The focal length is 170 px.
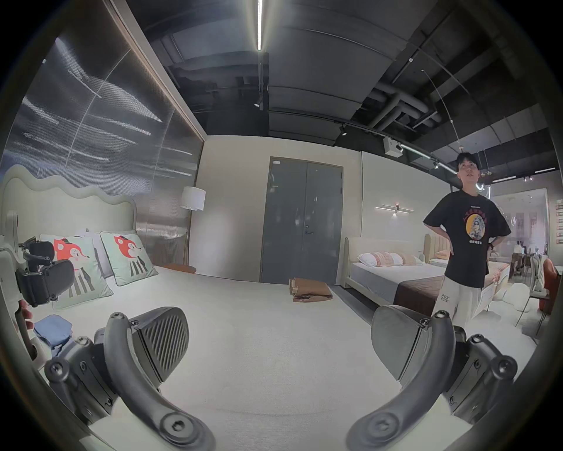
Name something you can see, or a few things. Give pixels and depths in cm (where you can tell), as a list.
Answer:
- person [466, 245]
- bed [258, 329]: 64.5 cm

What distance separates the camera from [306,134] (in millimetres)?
2850

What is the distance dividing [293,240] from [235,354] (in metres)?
2.560

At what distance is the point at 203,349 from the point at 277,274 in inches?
100.33

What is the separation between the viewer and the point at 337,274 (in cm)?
301.4

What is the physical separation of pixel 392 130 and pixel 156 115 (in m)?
4.747

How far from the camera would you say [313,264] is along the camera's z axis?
9.839ft

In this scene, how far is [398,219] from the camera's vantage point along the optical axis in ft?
10.188

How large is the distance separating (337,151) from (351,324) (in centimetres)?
321.9

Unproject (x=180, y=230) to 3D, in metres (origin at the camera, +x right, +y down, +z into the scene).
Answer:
(-1.677, 0.065, 2.437)

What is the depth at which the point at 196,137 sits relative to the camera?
2527mm

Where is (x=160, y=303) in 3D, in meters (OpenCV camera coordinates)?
(-0.646, 0.411, 0.675)

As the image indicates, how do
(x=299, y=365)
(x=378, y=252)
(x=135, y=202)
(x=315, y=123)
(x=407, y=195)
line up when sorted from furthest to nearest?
(x=407, y=195) → (x=378, y=252) → (x=315, y=123) → (x=135, y=202) → (x=299, y=365)

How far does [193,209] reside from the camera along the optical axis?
2.176m

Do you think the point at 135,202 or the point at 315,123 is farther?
the point at 315,123

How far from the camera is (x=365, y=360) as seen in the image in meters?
0.426

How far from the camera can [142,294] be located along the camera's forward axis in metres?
0.694
